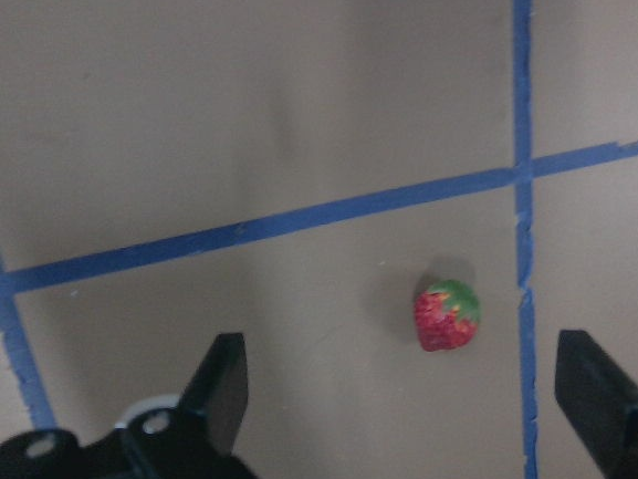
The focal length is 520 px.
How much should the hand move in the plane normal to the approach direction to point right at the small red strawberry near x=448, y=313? Right: 3 centimeters, then down: 2 centimeters
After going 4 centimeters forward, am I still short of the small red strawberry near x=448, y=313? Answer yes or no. Yes
